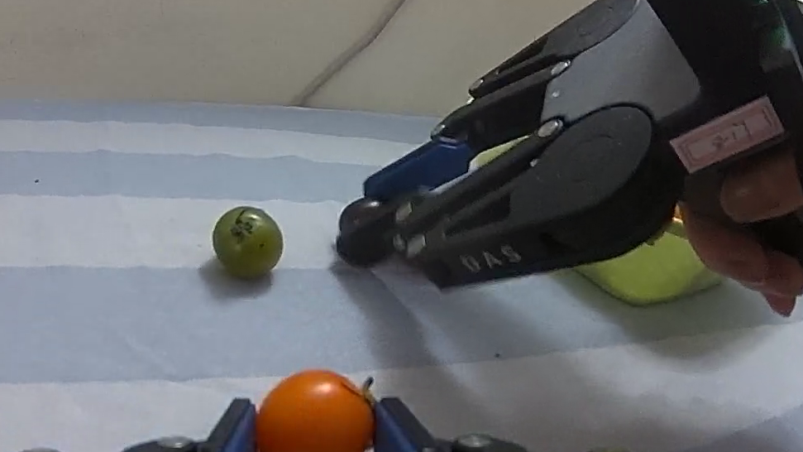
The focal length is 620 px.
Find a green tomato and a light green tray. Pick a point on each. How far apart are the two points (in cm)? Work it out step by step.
Green tomato: at (246, 240), depth ≈ 22.2 cm
Light green tray: at (652, 271), depth ≈ 26.5 cm
Gap across the image ≈ 18.4 cm
Depth gap = 26.5 - 22.2 = 4.3 cm
Total distance = √(gap across the image² + depth gap²) = √(18.4² + 4.3²) = 18.9 cm
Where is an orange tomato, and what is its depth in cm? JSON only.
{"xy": [313, 426], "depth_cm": 13.9}
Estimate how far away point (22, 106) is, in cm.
35.5
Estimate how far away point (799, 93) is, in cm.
9.4
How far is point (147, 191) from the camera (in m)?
0.283
